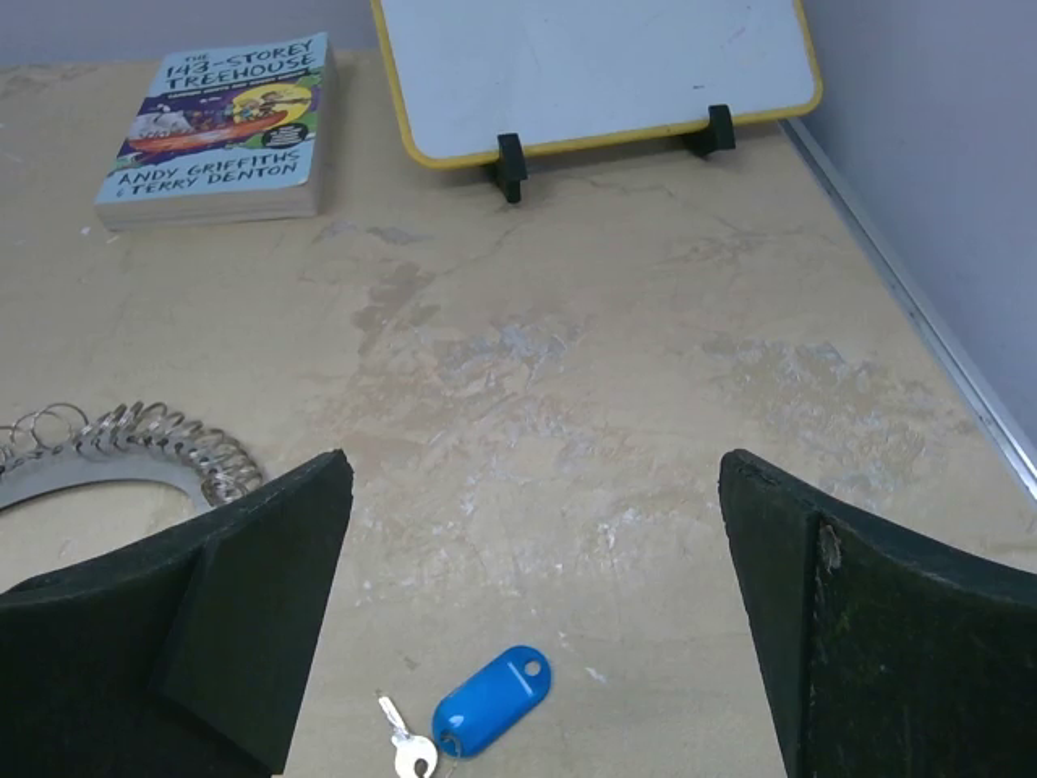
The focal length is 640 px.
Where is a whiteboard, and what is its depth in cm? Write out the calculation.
Position in the image: (567, 73)
Edge pixels: (391, 84), (820, 84)
Size in the image = 820 - 391 = 429 px
Actual size ~ 30.0 cm
Distance = focal length * actual size / size in the image = 640 * 30.0 / 429 = 44.8 cm
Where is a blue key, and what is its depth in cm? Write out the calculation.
Position in the image: (509, 688)
Edge pixels: (440, 744), (543, 657)
Size in the image = sqrt((543 - 440)**2 + (744 - 657)**2) = 135 px
Actual size ~ 4.7 cm
Distance = focal length * actual size / size in the image = 640 * 4.7 / 135 = 22.3 cm
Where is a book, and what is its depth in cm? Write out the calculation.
Position in the image: (224, 145)
Edge pixels: (125, 138), (327, 123)
Size in the image = sqrt((327 - 125)**2 + (138 - 123)**2) = 203 px
Actual size ~ 13.5 cm
Distance = focal length * actual size / size in the image = 640 * 13.5 / 203 = 42.6 cm
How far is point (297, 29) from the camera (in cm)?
53.1
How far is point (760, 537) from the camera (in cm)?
12.1
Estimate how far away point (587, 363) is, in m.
0.334
